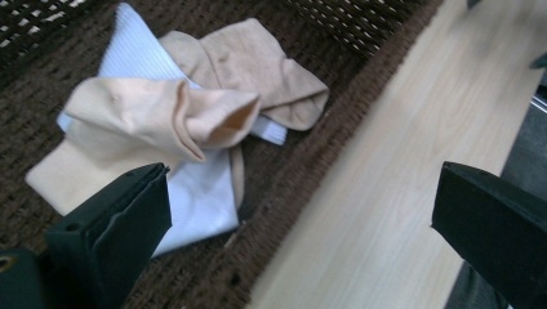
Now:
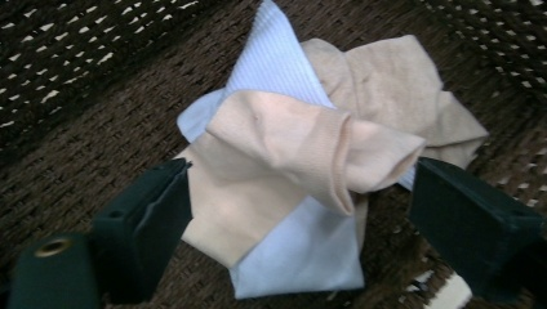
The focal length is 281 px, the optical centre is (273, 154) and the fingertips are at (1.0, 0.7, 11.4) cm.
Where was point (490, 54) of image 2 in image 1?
[326, 27]
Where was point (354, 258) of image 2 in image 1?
[230, 204]
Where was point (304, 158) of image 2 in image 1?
[150, 120]
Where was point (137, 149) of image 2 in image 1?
[20, 154]
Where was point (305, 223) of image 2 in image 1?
[185, 184]
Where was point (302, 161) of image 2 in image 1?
[149, 122]
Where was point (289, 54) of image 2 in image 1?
[147, 46]
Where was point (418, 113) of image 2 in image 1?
[268, 79]
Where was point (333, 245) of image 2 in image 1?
[212, 197]
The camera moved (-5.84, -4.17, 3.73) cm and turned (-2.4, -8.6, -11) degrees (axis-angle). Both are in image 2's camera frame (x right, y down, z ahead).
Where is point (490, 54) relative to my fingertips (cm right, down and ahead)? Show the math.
Match in image 1: (326, 27)
Lens distortion: small
With the camera's turn undone = (326, 27) rotated by (2.4, 8.6, 11) degrees = (399, 24)
Parallax in x = 399 - 490 = -91 px
Pixels from centre = 399 - 273 = 126 px
Depth = (focal length * move right - pixels from centre * move ahead) / parallax = (281 * (-5.84) - 126 * 3.73) / (-91) = (-1641.04 - 469.98) / (-91) = -2111.02 / (-91) = 23.2 cm
Right of the camera ~ 18.1 cm
Down from the camera ~ -8.4 cm
Offset = (right, down, depth) - fingertips = (18.1, -8.4, 23.2) - (1.0, 0.7, 11.4) = (17.1, -9.1, 11.8) cm
Would the fingertips close on that exact spot? no
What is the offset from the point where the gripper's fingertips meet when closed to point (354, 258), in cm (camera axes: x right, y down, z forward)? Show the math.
Match in image 1: (230, 204)
Lens distortion: small
With the camera's turn undone = (230, 204) rotated by (2.4, 8.6, 11) degrees = (265, 186)
Parallax in x = 265 - 354 = -89 px
Pixels from centre = 265 - 273 = -8 px
Depth = (focal length * move right - pixels from centre * move ahead) / parallax = (281 * (-5.84) - (-8) * 3.73) / (-89) = (-1641.04 - (-29.84)) / (-89) = -1611.2 / (-89) = 18.1 cm
Right of the camera = (x - centre x) * depth / focal length = (354 - 273) * 18.1 / 281 = 5.2 cm
Down from the camera = (y - centre y) * depth / focal length = (258 - 154) * 18.1 / 281 = 6.7 cm
Offset = (right, down, depth) - fingertips = (5.2, 6.7, 18.1) - (1.0, 0.7, 11.4) = (4.2, 6.0, 6.7) cm
Would the fingertips close on that exact spot? no
